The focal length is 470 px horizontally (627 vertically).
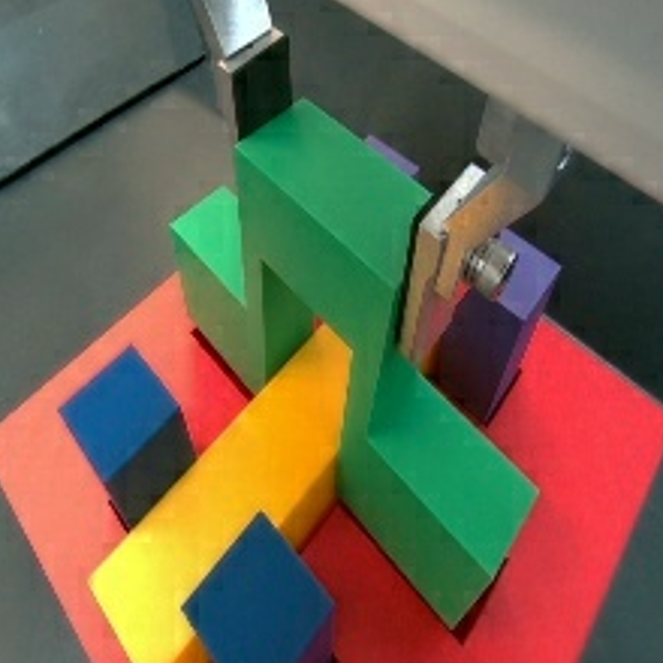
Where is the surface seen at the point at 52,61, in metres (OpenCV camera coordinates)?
(-0.239, -0.174, 0.395)

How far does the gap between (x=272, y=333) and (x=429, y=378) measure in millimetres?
79

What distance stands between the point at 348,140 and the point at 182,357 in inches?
5.00

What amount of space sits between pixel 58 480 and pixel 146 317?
74mm

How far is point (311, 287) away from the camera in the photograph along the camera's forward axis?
14.8cm

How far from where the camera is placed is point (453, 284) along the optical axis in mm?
113

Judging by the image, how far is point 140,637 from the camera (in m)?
0.14

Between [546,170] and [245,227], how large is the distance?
9.9 centimetres

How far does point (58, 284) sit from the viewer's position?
1.064 ft

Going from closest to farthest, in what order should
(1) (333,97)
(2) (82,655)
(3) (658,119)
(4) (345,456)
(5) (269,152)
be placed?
1. (3) (658,119)
2. (5) (269,152)
3. (4) (345,456)
4. (2) (82,655)
5. (1) (333,97)

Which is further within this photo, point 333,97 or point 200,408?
point 333,97

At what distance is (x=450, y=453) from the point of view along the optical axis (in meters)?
0.16

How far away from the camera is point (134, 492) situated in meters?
0.16

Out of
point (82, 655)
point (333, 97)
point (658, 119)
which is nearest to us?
point (658, 119)

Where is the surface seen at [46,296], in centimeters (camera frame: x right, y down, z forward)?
(-19.9, -1.8, 31.8)

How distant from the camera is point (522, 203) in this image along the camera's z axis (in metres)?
0.10

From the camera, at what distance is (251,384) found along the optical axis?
0.22 m

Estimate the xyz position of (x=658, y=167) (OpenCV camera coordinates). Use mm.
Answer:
(43, -16, 63)

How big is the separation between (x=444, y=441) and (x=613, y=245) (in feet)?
0.60

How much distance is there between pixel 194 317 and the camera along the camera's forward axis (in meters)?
0.23

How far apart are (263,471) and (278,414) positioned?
0.76 inches

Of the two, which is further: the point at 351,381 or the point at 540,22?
the point at 351,381

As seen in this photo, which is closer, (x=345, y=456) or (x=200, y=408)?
(x=345, y=456)
